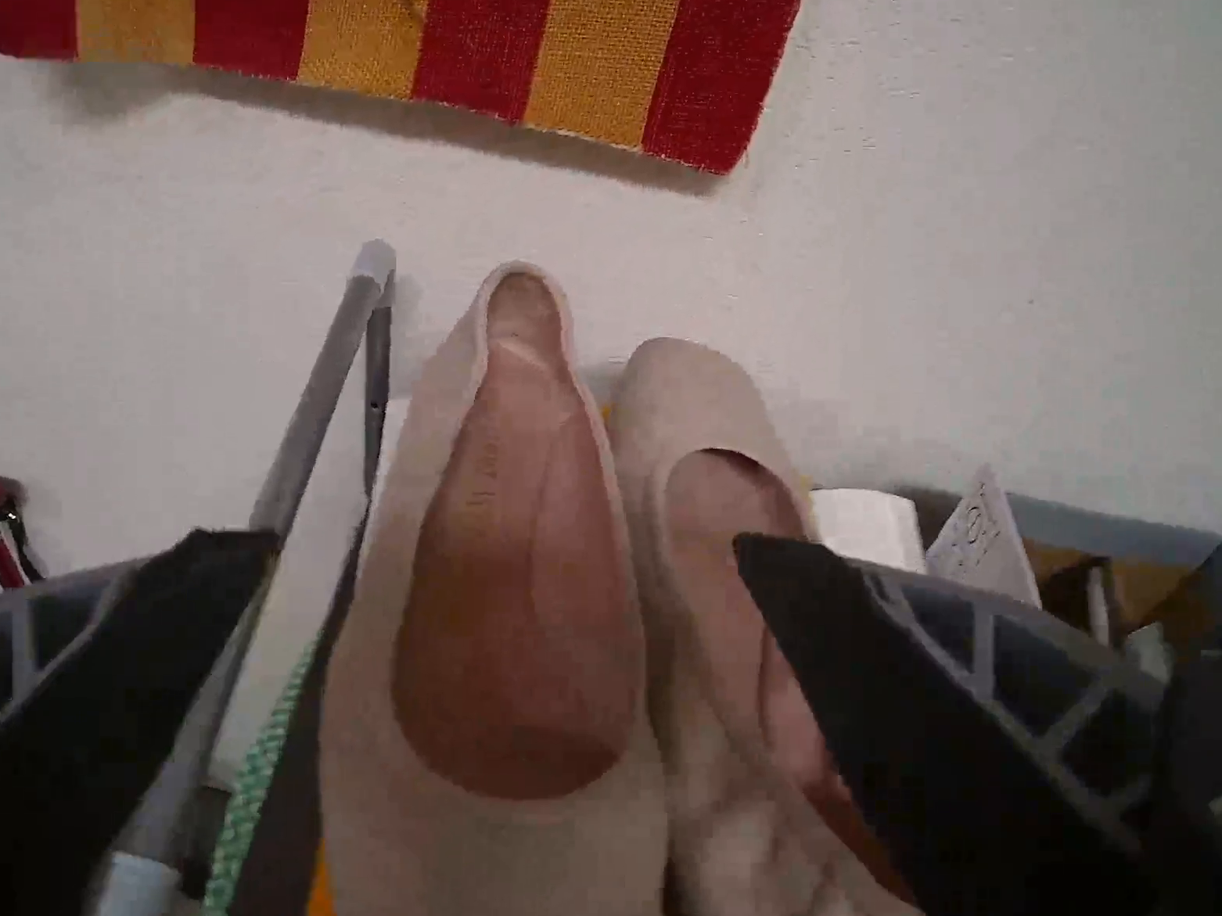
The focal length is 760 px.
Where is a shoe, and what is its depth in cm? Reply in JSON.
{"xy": [487, 751], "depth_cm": 19.2}
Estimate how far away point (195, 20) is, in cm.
30.7
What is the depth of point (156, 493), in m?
0.551
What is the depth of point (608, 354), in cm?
42.1
